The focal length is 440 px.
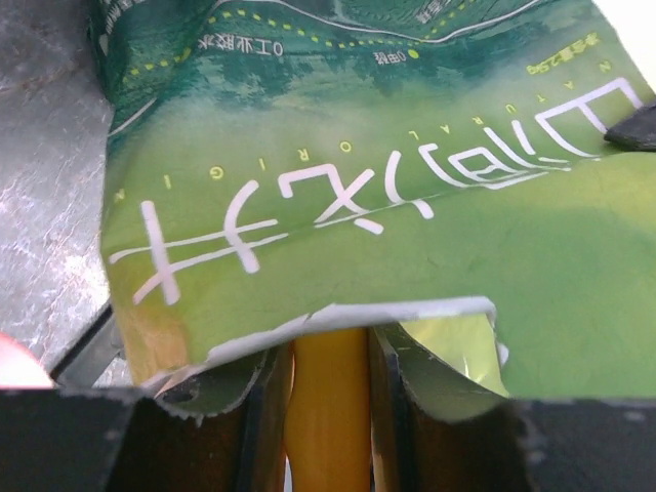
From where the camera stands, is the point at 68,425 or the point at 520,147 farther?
the point at 520,147

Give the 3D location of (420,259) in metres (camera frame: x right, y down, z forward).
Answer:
(0.024, 0.004, 0.116)

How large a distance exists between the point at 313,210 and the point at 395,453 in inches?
2.89

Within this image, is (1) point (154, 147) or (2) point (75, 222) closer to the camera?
(1) point (154, 147)

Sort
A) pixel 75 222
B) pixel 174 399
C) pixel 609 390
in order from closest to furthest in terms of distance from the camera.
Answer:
pixel 174 399 → pixel 609 390 → pixel 75 222

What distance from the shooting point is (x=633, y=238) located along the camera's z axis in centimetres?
12.9

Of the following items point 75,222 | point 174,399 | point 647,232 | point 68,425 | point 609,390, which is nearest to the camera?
point 68,425

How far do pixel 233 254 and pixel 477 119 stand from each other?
0.097m

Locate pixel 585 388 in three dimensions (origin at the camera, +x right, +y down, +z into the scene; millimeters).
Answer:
(63, 35, 107)

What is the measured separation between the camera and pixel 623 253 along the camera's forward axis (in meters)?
0.127

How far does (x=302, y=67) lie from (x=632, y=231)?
115 millimetres

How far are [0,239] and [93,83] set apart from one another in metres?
0.085

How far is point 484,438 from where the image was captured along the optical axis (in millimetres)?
38

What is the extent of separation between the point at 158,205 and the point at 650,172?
15.0cm

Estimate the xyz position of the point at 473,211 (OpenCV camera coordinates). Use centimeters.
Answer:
(4.3, -1.0, 12.9)

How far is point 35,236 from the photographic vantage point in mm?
213

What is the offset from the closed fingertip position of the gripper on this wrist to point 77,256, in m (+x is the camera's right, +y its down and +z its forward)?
(-0.135, -0.013, 0.088)

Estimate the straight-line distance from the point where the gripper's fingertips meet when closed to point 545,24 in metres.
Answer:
0.138

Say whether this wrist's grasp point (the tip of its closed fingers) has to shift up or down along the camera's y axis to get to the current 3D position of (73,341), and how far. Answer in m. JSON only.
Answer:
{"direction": "down", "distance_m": 0.035}

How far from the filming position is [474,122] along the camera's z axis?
0.495 feet

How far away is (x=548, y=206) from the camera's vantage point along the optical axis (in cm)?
13.3

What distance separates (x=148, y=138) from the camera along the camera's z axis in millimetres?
127

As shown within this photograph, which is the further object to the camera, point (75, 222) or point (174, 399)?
point (75, 222)

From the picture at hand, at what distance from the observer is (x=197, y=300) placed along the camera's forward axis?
102 mm

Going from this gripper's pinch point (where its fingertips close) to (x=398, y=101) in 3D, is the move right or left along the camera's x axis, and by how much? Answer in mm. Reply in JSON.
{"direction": "right", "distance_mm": 23}

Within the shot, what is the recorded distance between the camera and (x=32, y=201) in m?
0.207

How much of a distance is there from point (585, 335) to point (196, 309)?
0.328 feet
